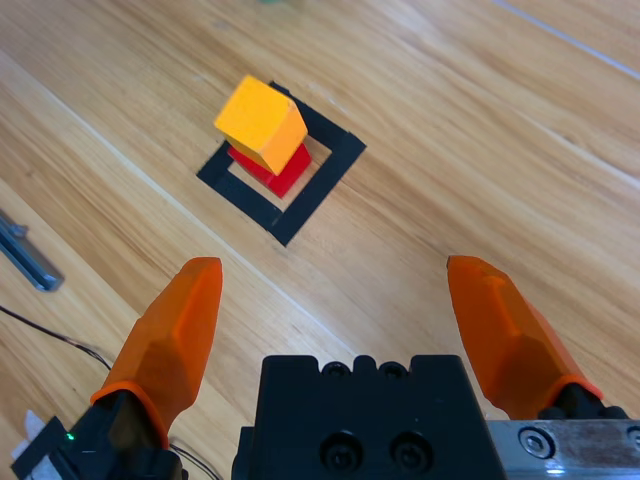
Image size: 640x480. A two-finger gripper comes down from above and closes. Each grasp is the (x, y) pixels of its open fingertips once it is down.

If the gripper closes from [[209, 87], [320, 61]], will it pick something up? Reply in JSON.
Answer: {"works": false, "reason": "misses"}

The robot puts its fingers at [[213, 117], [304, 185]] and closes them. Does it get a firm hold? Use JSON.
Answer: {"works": true}

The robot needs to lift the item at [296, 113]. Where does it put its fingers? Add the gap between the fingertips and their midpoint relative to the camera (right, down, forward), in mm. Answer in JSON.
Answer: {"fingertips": [[220, 104], [316, 172]], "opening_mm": 89, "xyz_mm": [-36, -76, 269]}

